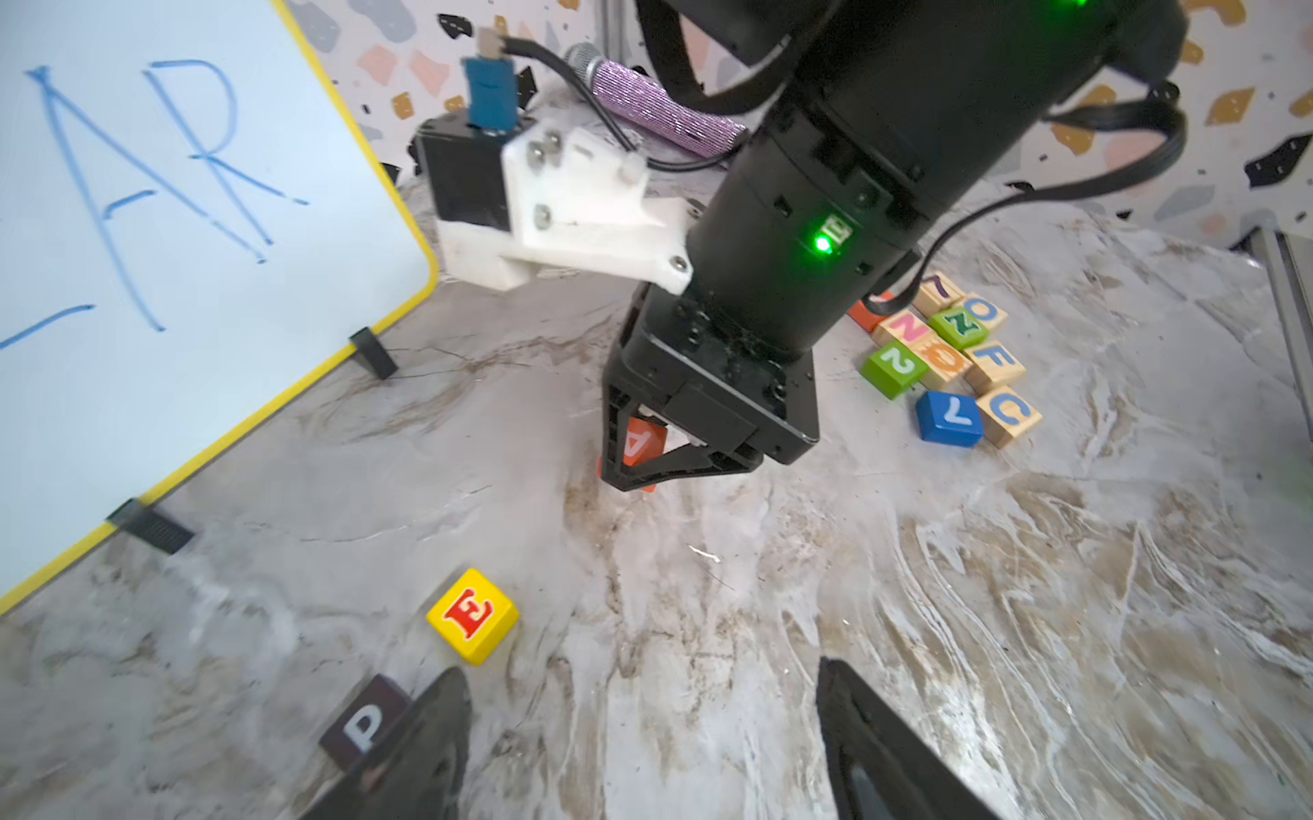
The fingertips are 0.13 metres off the table.
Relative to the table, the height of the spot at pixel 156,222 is 0.11 metres.
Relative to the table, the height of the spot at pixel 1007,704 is 0.00 metres.
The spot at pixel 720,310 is 0.14 metres above the table.
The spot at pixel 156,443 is 0.04 metres above the table.
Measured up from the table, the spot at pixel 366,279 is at 0.04 metres.
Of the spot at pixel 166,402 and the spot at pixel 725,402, the spot at pixel 725,402 is higher.
